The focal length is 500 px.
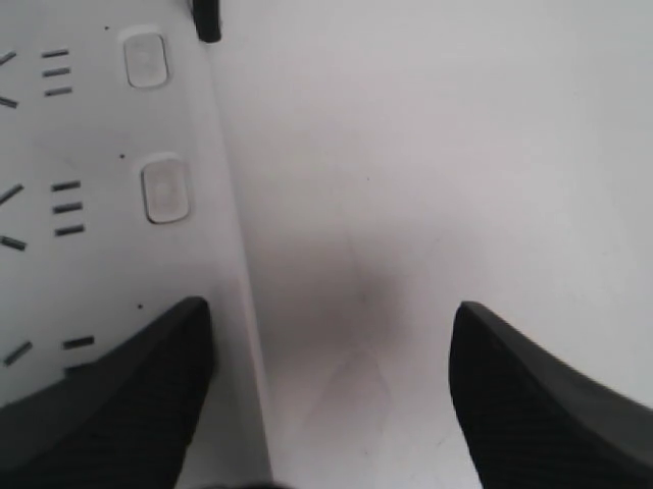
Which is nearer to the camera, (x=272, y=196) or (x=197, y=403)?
(x=197, y=403)

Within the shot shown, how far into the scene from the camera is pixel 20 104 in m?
0.132

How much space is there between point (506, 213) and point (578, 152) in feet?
0.103

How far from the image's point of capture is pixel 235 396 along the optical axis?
0.120 meters

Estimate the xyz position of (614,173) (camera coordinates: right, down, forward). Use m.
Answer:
(0.090, -0.015, 0.157)

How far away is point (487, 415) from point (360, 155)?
8.3cm

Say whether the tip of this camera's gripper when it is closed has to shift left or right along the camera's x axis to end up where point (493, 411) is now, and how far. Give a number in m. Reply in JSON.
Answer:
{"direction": "right", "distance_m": 0.030}

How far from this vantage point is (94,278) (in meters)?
0.123

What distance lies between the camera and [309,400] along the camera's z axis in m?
0.141

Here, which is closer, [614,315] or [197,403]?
[197,403]

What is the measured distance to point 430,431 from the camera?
0.140m

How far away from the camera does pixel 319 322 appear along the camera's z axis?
0.479 ft

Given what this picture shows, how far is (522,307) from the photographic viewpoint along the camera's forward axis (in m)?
0.148

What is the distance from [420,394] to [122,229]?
92mm

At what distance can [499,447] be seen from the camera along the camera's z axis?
9.3 cm

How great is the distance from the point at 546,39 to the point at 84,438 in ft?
0.567

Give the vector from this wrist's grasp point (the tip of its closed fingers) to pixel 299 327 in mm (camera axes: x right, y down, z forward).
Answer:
(-9, -3, 25)

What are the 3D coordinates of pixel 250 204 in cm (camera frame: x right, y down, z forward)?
(-2.2, -0.5, 15.0)

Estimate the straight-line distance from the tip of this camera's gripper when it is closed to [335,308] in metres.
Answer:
0.028

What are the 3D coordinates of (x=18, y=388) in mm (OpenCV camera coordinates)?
(-70, 38, 115)

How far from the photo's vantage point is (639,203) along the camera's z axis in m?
0.155

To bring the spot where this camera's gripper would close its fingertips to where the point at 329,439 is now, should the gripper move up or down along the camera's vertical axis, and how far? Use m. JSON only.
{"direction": "down", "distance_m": 0.026}

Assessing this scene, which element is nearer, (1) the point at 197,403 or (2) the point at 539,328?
(1) the point at 197,403

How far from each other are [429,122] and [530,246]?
48 mm

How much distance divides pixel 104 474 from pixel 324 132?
0.111m
